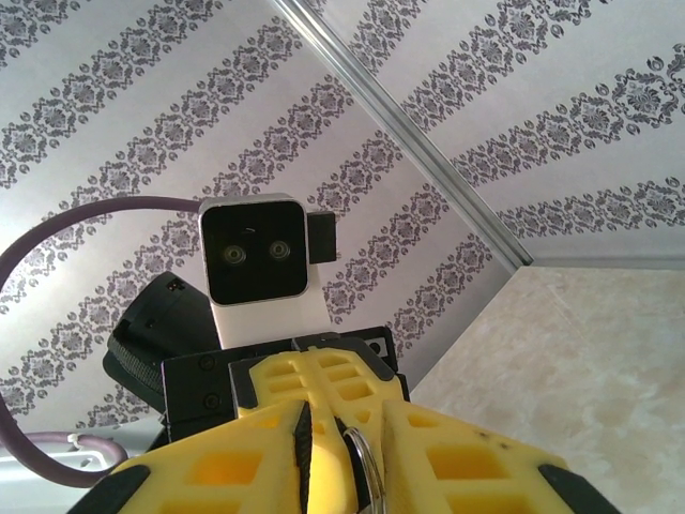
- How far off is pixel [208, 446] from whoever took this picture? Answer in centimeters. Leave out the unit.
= 7.1
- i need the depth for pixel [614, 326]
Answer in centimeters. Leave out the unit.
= 50.5
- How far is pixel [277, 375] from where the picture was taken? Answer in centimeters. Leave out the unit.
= 14.3
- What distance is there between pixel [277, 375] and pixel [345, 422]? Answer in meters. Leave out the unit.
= 0.039
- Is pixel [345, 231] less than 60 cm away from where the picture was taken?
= No.
